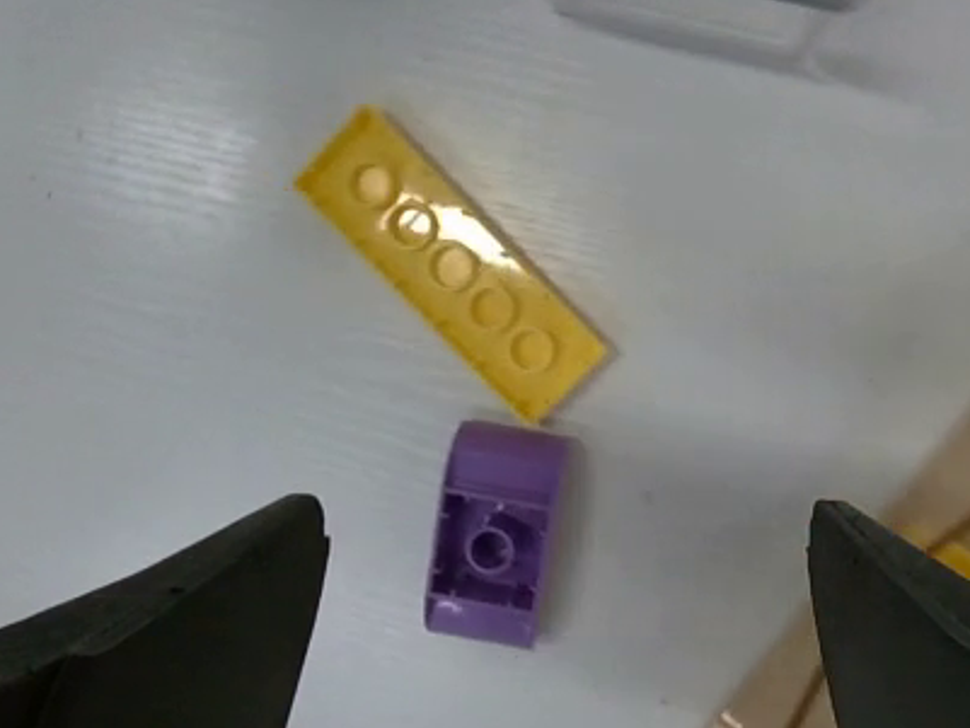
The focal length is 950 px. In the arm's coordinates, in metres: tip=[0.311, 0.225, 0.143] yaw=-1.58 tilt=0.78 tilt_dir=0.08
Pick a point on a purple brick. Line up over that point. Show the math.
Purple brick: pixel (506, 470)
Where the gripper would land: (622, 424)
Error right in the picture ≈ -0.030 m
Error up in the picture ≈ -0.010 m
Picture right, in the arm's axes = (cos(yaw), sin(yaw)) = (cos(-1.58), sin(-1.58)) = (-0.009, -1.000)
Picture up, in the arm's axes = (-sin(yaw), cos(yaw)) = (1.000, -0.009)
Move = error right × picture right + error up × picture up = -0.030 × (-0.009, -1.000) + (-0.010) × (1.000, -0.009) = (-0.010, 0.030) m
Target = tip + move = (0.311, 0.225) + (-0.010, 0.030) = (0.301, 0.255) m
Distance to move = √((-0.010)² + 0.030²) = 0.032 m
Already lined up (within 0.02 m)? 0.032 ≥ 0.02, so no
